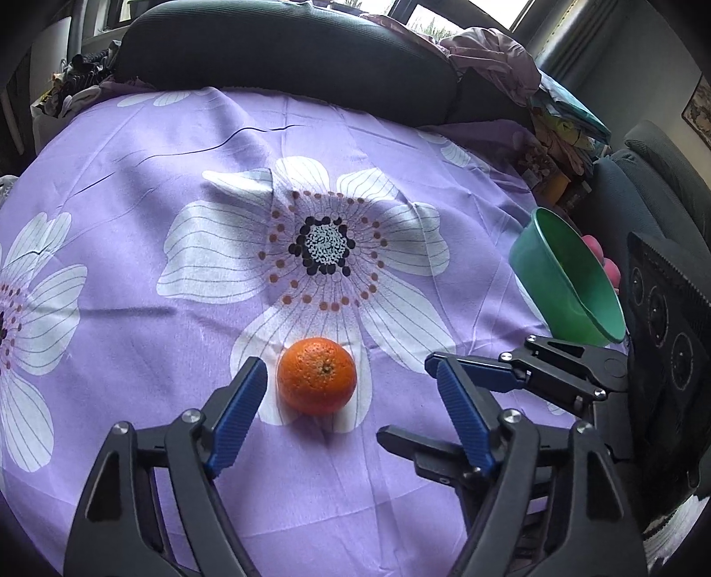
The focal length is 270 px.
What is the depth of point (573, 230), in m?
0.310
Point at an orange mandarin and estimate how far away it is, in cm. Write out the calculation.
Location: (317, 375)
Edge pixels: (276, 376), (357, 376)
Apparent span = 357 - 276 = 81 px
True span ≈ 4.1 cm
Distance from the camera = focal length · true span / apparent span = 270 · 4.1 / 81 = 13.7 cm
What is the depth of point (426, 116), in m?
0.512
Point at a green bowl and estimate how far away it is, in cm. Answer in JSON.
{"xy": [564, 283], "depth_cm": 20.3}
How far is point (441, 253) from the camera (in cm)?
24.1
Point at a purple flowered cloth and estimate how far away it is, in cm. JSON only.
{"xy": [133, 275], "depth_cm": 12.6}
